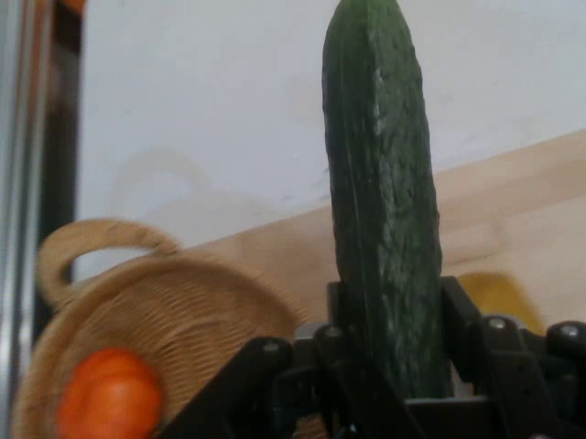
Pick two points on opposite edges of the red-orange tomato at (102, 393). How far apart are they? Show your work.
Physical span ≈ 7.4 cm
Edges: (63, 393), (161, 393)
Span in the image = 161 - 63 = 98 px
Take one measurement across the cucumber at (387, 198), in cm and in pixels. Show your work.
Physical span ≈ 3.0 cm
Edges: (332, 203), (435, 194)
Span in the image = sqrt((435 - 332)^2 + (203 - 194)^2) = 103 px
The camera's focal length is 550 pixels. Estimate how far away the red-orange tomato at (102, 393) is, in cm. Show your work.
Distance from the camera = focal length * physical span / span in the image = 550 * 7.4 / 98 = 41.5 cm
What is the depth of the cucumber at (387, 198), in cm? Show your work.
Distance from the camera = focal length * physical span / span in the image = 550 * 3.0 / 103 = 16.0 cm
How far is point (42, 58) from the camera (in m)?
0.565
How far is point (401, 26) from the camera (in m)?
0.168
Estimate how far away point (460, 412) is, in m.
0.110
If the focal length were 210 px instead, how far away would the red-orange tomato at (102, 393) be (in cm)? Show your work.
Distance from the camera = focal length * physical span / span in the image = 210 * 7.4 / 98 = 15.9 cm
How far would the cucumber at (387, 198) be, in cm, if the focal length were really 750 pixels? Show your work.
Distance from the camera = focal length * physical span / span in the image = 750 * 3.0 / 103 = 21.8 cm
